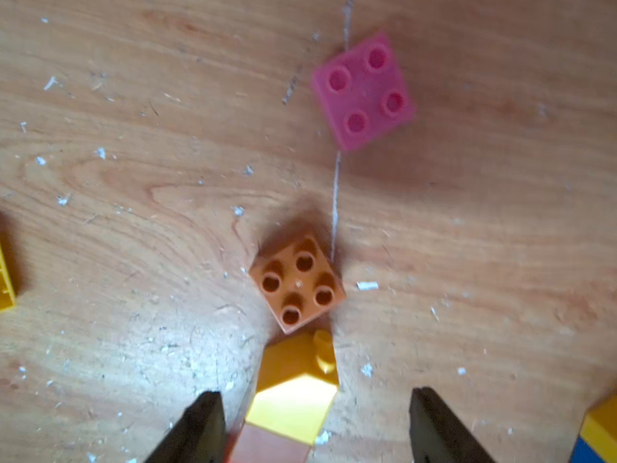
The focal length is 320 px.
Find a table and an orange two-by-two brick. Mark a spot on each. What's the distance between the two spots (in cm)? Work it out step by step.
Table: pixel (66, 91), depth ≈ 14.0 cm
Orange two-by-two brick: pixel (296, 285), depth ≈ 13.9 cm
Gap across the image ≈ 12.7 cm
Depth gap = 14.0 - 13.9 = 0.1 cm
Total distance = sqrt(gap across the image^2 + depth gap^2) = sqrt(12.7^2 + 0.1^2) = 12.7 cm
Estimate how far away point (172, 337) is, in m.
0.163
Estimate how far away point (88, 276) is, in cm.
15.6
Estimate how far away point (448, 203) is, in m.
0.155
